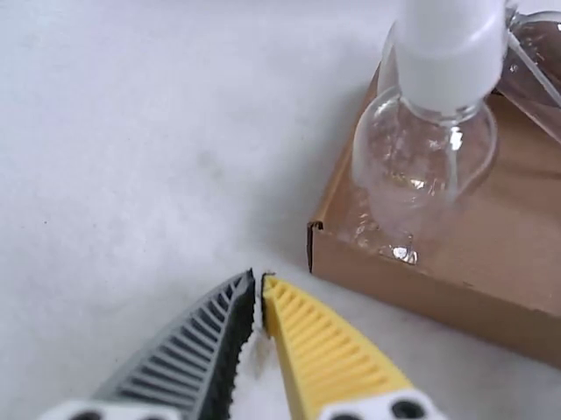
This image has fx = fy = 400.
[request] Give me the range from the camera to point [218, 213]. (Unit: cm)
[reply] 18.5 cm
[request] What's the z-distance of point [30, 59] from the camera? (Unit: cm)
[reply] 22.5 cm
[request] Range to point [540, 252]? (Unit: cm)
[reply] 17.5 cm
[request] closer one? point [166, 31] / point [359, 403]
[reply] Point [359, 403]
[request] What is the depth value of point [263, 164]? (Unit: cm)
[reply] 19.6 cm
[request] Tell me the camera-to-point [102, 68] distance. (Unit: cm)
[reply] 22.3 cm
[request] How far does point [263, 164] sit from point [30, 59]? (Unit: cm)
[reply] 15.0 cm
